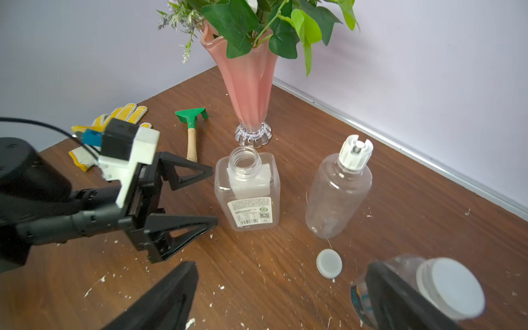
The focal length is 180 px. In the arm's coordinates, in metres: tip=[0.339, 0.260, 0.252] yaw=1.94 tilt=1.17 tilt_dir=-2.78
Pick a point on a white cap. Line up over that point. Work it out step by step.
White cap: at (450, 286)
Spot straight below the gripper: (268, 312)
Error right in the image ≈ 0.149 m
Error up in the image ≈ 0.007 m
Image right, in the arm's axes = (cos(yaw), sin(yaw)) = (cos(1.94), sin(1.94)) = (-0.361, 0.933)
Image up, in the arm's axes = (-sin(yaw), cos(yaw)) = (-0.933, -0.361)
Move = error right × image right + error up × image up = 0.149 × (-0.361, 0.933) + 0.007 × (-0.933, -0.361) = (-0.060, 0.136) m
Target = tip + move = (0.339, 0.260) + (-0.060, 0.136) = (0.279, 0.396) m
Distance to move = √((-0.060)² + 0.136²) = 0.149 m
Lined up already (within 0.02 m)? 0.149 ≥ 0.02, so no
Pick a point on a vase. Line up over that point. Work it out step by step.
Vase: at (246, 71)
Spot straight below the gripper: (268, 312)
Error right in the image ≈ -0.047 m
Error up in the image ≈ 0.284 m
Image right, in the arm's axes = (cos(yaw), sin(yaw)) = (cos(1.94), sin(1.94)) = (-0.361, 0.933)
Image up, in the arm's axes = (-sin(yaw), cos(yaw)) = (-0.933, -0.361)
Move = error right × image right + error up × image up = -0.047 × (-0.361, 0.933) + 0.284 × (-0.933, -0.361) = (-0.248, -0.146) m
Target = tip + move = (0.339, 0.260) + (-0.248, -0.146) = (0.091, 0.114) m
Distance to move = √((-0.248)² + (-0.146)²) = 0.288 m
Lined up already (within 0.02 m)? 0.288 ≥ 0.02, so no
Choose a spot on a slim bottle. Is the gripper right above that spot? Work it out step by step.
Slim bottle: at (341, 184)
Spot straight below the gripper: (268, 312)
Error right in the image ≈ 0.088 m
Error up in the image ≈ 0.114 m
Image right, in the arm's axes = (cos(yaw), sin(yaw)) = (cos(1.94), sin(1.94)) = (-0.361, 0.933)
Image up, in the arm's axes = (-sin(yaw), cos(yaw)) = (-0.933, -0.361)
Move = error right × image right + error up × image up = 0.088 × (-0.361, 0.933) + 0.114 × (-0.933, -0.361) = (-0.138, 0.041) m
Target = tip + move = (0.339, 0.260) + (-0.138, 0.041) = (0.201, 0.301) m
Distance to move = √((-0.138)² + 0.041²) = 0.144 m
Lined up (within 0.02 m)? 0.144 ≥ 0.02, so no
